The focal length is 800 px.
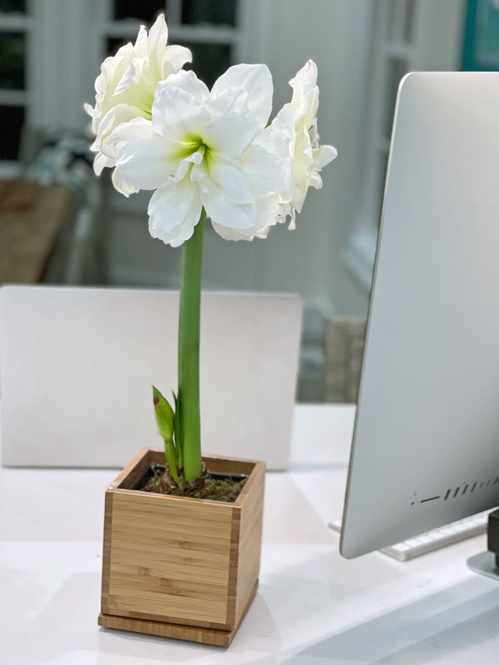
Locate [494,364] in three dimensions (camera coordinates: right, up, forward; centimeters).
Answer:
(23, -3, 76)

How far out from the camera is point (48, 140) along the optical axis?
13.3 ft

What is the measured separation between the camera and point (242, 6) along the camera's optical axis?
4172 millimetres

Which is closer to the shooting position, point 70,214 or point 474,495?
point 474,495

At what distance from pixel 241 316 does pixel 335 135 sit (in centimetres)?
325

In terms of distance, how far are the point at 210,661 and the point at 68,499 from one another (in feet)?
1.26

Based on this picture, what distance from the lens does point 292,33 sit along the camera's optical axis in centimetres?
408

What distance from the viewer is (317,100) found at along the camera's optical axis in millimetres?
700

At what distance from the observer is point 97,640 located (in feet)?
2.43

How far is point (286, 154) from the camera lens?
0.65 metres

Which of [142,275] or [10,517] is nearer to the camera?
[10,517]

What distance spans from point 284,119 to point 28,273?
2.49 meters

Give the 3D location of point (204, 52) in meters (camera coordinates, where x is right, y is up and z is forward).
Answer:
(-0.23, 1.47, 4.22)

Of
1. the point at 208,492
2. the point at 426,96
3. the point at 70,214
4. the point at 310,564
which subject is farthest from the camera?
the point at 70,214

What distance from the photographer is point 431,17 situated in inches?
135

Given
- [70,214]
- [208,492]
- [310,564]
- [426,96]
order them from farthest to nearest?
[70,214]
[310,564]
[208,492]
[426,96]

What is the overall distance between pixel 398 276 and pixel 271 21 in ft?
12.3

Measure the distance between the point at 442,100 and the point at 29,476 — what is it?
0.74 m

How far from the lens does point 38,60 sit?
423cm

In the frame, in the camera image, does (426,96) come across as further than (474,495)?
No

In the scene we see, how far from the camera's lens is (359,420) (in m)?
0.68

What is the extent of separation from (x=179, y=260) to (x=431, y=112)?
12.2 ft

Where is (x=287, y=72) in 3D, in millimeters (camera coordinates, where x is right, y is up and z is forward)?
(197, 1341, 4137)
